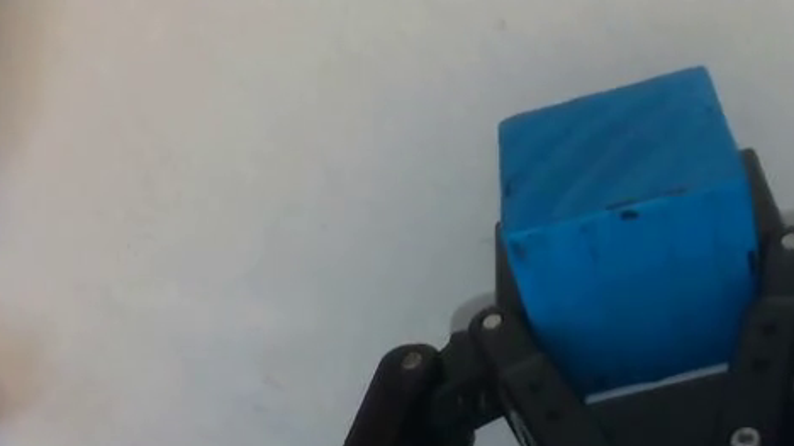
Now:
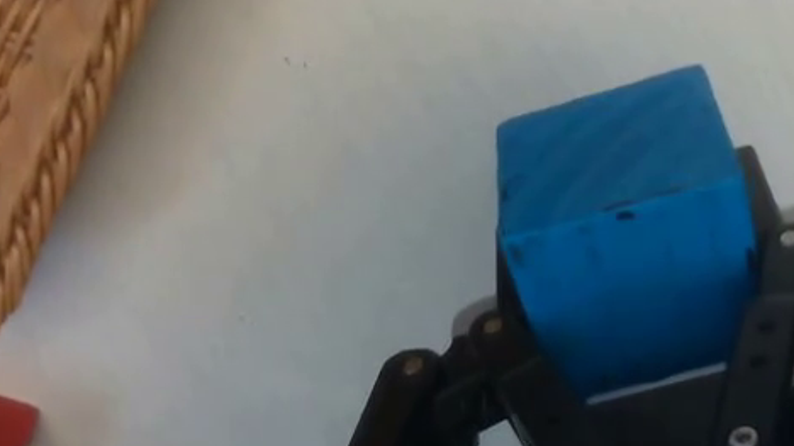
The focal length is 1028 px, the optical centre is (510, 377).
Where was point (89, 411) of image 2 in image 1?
[21, 350]
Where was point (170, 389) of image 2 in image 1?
[91, 321]
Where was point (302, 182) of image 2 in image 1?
[163, 83]
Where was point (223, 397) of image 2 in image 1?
[144, 326]
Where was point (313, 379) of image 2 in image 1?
[227, 299]
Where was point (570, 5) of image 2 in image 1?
out of view
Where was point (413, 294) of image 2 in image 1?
[305, 196]
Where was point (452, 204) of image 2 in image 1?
[320, 90]
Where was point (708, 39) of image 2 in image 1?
out of view
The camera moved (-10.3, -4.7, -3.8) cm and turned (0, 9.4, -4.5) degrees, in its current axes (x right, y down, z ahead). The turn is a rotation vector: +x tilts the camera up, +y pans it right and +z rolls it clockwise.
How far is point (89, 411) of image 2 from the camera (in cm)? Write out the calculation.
Match in image 1: (21, 350)
Lens distortion: small
Without the rotation = (21, 350) rotated by (0, -9.4, 4.5) degrees = (-201, 298)
Parallax in x = -201 - 89 = -290 px
Pixels from centre = -201 - 510 = -711 px
Depth = (focal length * move right - pixels from centre * move ahead) / parallax = (1028 * (-10.3) - (-711) * (-3.8)) / (-290) = (-10588.4 - 2701.8) / (-290) = -13290.2 / (-290) = 45.8 cm
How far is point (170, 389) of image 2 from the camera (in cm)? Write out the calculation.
Match in image 1: (91, 321)
Lens distortion: small
Without the rotation = (91, 321) rotated by (0, -9.4, 4.5) degrees = (-115, 274)
Parallax in x = -115 - 170 = -285 px
Pixels from centre = -115 - 510 = -625 px
Depth = (focal length * move right - pixels from centre * move ahead) / parallax = (1028 * (-10.3) - (-625) * (-3.8)) / (-285) = (-10588.4 - 2375) / (-285) = -12963.4 / (-285) = 45.5 cm
